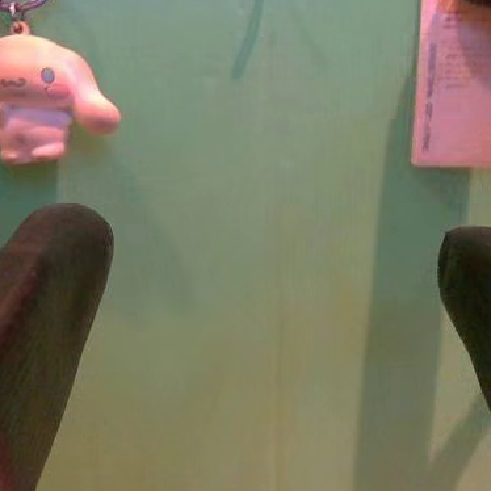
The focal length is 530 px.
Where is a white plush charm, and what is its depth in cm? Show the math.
Location: (38, 84)
Edge pixels: (0, 154), (78, 55)
Apparent span = sqrt((78 - 0)^2 + (154 - 55)^2) = 126 px
Real span ≈ 3.7 cm
Distance from the camera = focal length * real span / apparent span = 530 * 3.7 / 126 = 15.6 cm
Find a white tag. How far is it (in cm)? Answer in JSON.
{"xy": [482, 70], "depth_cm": 22.5}
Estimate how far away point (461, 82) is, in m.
0.223
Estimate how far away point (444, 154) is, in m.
0.229
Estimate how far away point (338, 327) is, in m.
0.231
